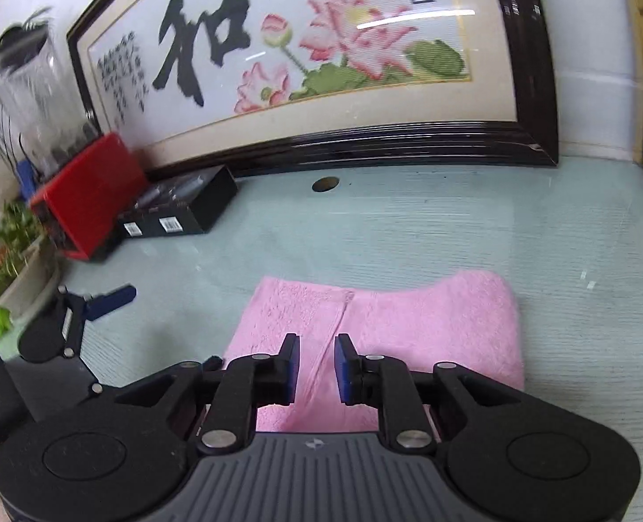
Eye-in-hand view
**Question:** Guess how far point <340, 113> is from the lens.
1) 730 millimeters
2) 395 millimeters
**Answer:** 2)

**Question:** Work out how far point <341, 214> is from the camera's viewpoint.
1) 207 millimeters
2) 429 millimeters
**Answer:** 2)

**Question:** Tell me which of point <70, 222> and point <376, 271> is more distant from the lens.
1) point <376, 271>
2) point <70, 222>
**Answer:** 2)

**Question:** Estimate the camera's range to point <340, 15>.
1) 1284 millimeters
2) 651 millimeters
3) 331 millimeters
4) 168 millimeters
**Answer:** 3)

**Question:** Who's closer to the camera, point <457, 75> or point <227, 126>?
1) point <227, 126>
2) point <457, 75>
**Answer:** 2)

